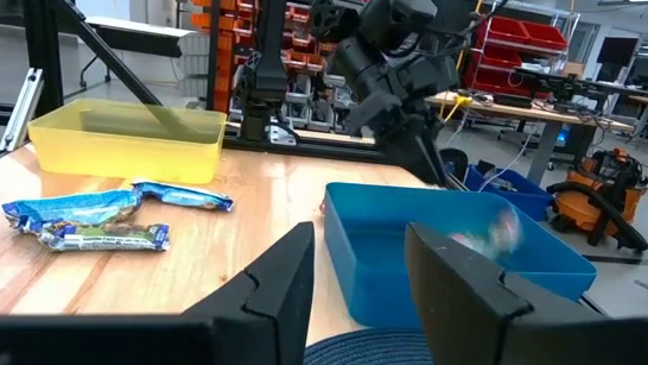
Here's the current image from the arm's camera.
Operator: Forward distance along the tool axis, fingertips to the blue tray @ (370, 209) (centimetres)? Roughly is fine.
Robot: Around 37 cm
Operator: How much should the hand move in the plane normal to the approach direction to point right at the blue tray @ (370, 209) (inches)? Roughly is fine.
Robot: 2 in to the right / 7 in down
